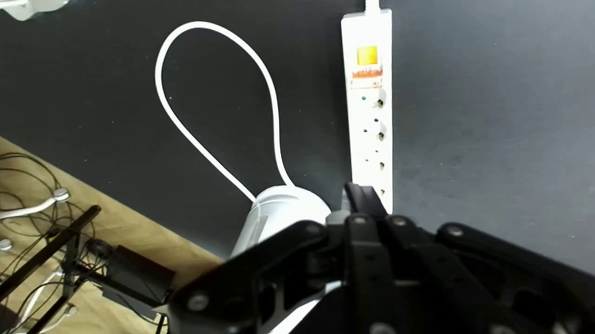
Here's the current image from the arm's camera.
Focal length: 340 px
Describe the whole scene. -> A white power strip lies on a dark surface, next to a white object with a looped white cord. A black gripper reaches in from the bottom of the view. At the lower left, tangled cables and black equipment sit on a wood-coloured floor.
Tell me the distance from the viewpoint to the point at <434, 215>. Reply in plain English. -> Along the camera's viewing axis, the point at <434, 215> is 489mm out.
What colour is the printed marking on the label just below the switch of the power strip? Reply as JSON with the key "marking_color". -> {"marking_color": "red"}
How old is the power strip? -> The photo can't show how old the power strip is.
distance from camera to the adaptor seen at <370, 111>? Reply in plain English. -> The adaptor seen at <370, 111> appears at a camera distance of 401mm.
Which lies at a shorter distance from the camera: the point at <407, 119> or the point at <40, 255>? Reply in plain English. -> Between the point at <407, 119> and the point at <40, 255>, the one that comes first in depth is the point at <407, 119>.
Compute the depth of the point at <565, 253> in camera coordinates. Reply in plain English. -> The point at <565, 253> sits 477mm from the camera.
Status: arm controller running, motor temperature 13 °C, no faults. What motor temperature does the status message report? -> The status message reports a motor temperature of 13 °C.
